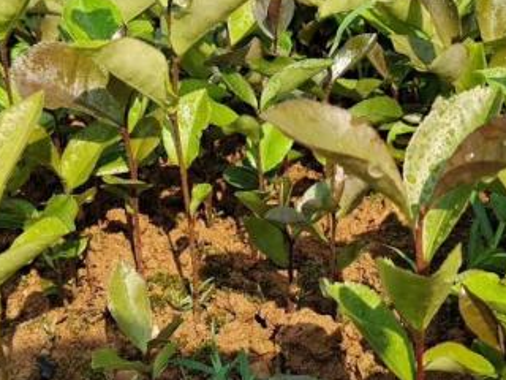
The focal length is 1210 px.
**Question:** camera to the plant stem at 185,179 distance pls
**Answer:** I'd estimate 0.618 m.

